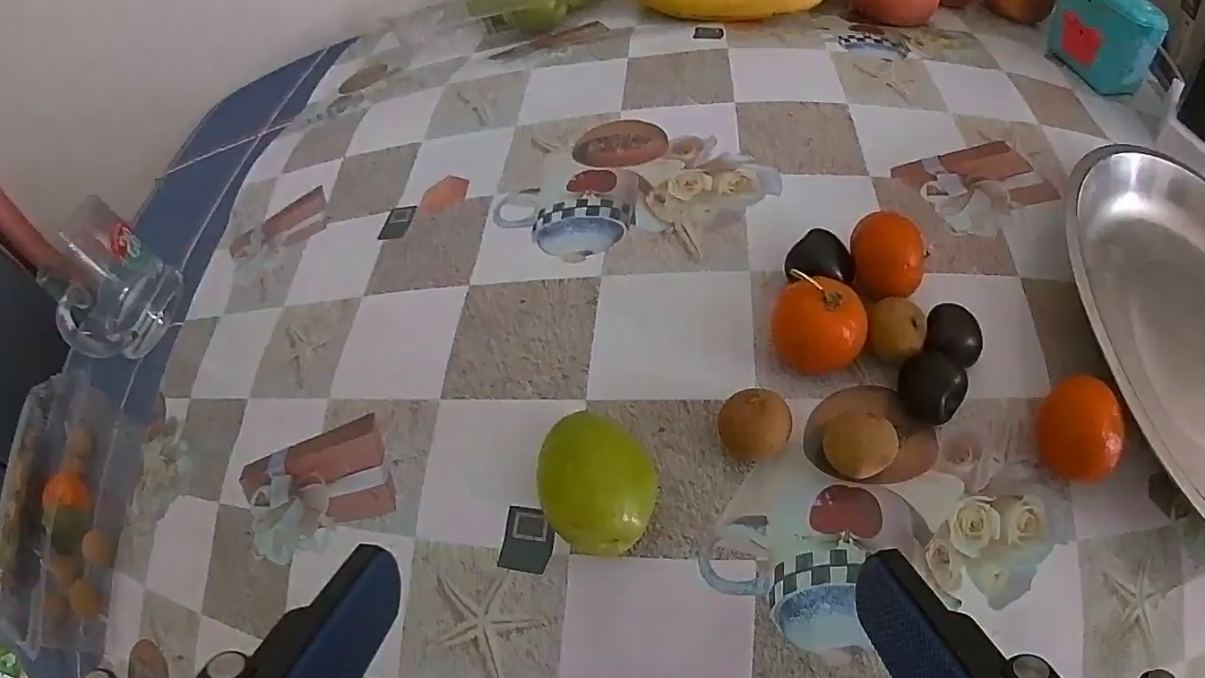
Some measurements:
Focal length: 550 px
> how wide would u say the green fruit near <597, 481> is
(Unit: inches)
Something like 1.6 in.
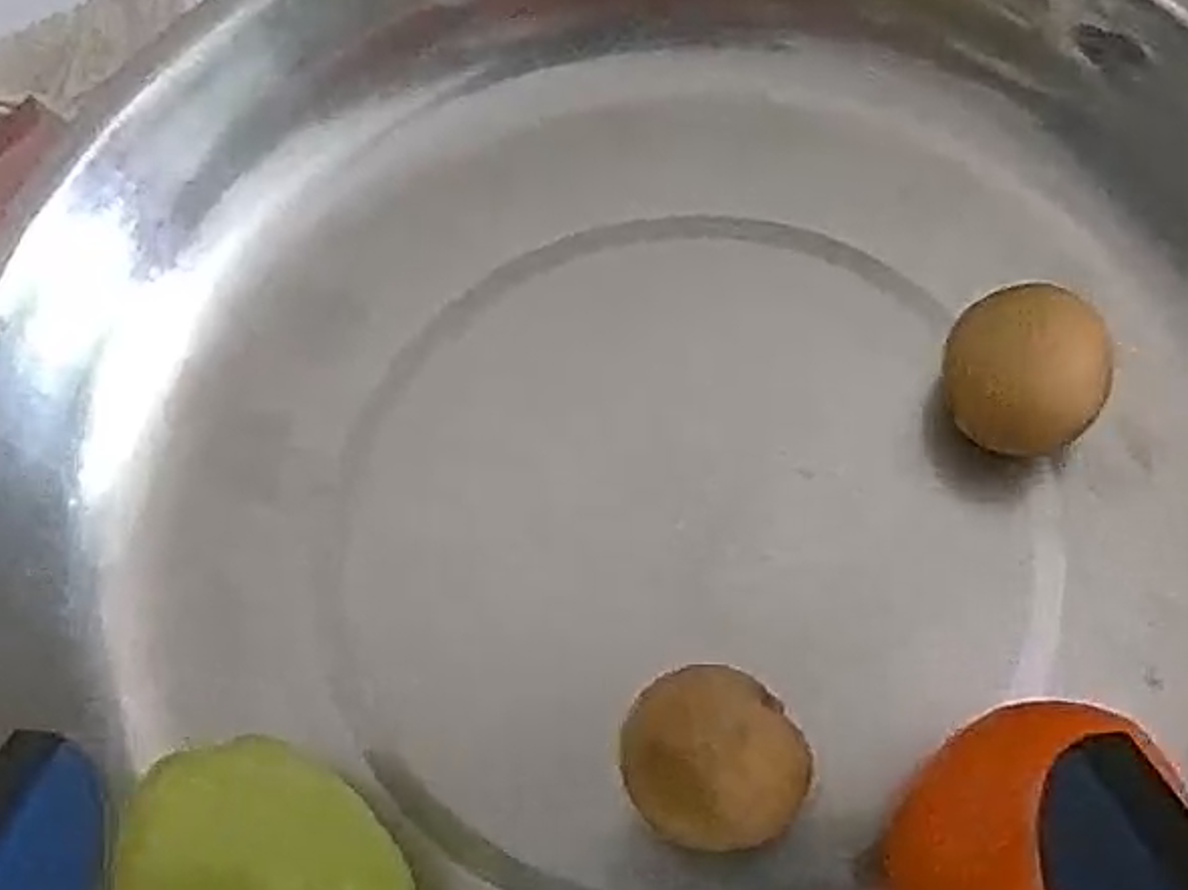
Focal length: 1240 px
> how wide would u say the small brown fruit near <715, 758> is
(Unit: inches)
Something like 1.0 in.
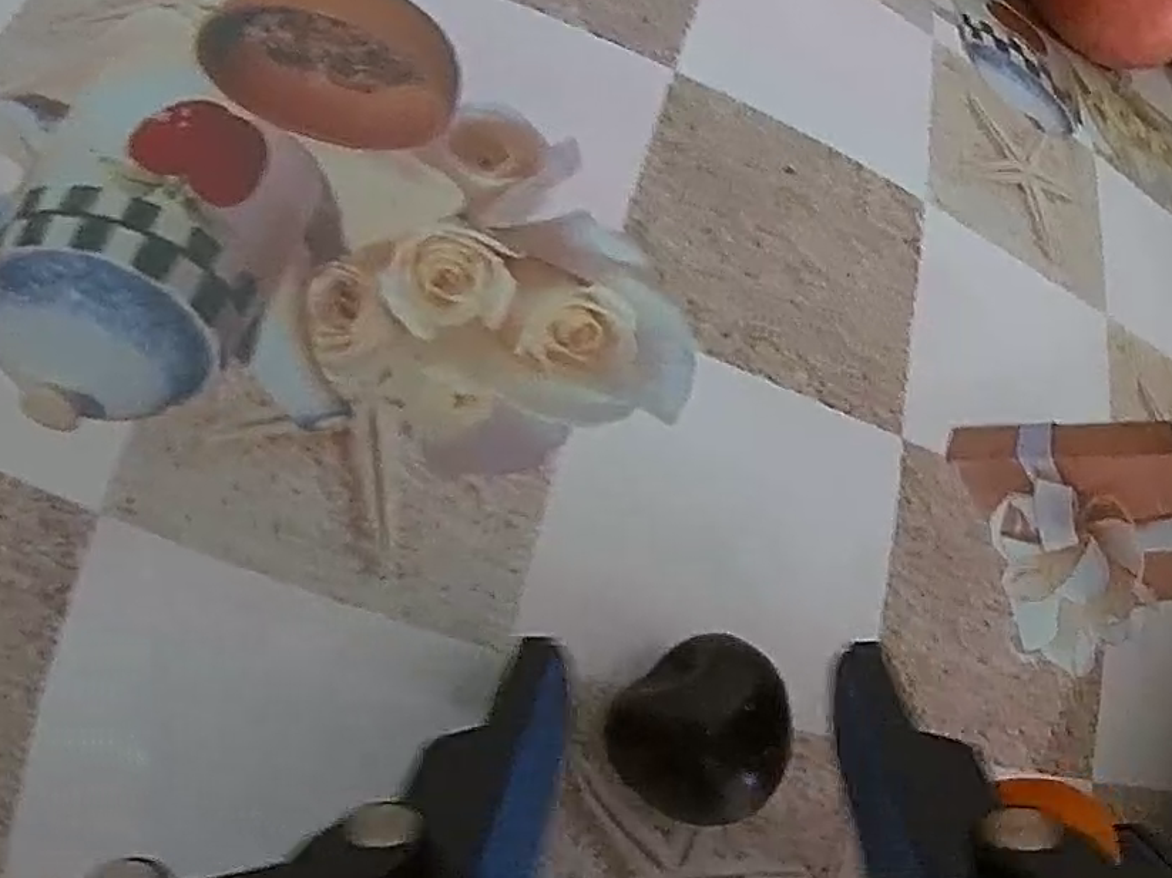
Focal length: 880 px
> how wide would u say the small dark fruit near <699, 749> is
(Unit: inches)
Something like 1.1 in.
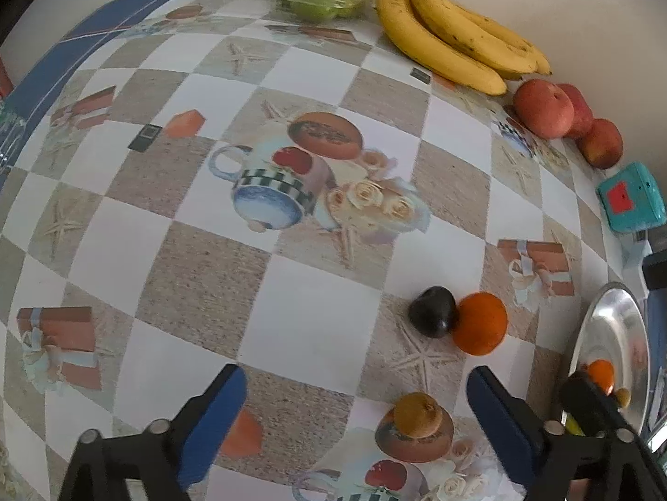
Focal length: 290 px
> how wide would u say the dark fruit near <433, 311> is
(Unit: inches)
Something like 1.1 in.
